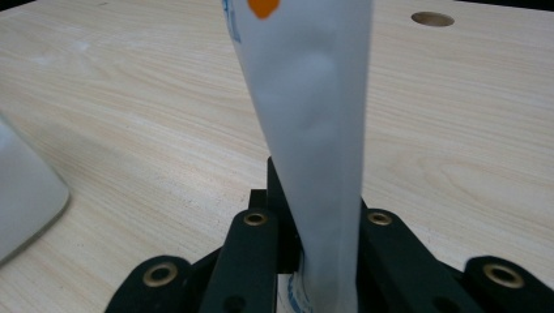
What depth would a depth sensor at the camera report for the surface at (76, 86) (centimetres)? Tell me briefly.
About 25.8 cm.
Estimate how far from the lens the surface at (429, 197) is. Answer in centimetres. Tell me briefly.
It's 16.4 cm away.
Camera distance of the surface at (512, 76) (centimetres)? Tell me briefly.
Roughly 25.3 cm from the viewpoint.
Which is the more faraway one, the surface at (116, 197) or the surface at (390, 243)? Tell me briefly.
Farther: the surface at (116, 197)
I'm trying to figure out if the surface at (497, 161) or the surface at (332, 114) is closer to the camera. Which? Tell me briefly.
The closer one is the surface at (332, 114).
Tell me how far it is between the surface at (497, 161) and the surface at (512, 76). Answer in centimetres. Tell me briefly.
Best guess: 12.4 cm.
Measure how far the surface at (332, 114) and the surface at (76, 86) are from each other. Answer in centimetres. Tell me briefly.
Around 28.8 cm.
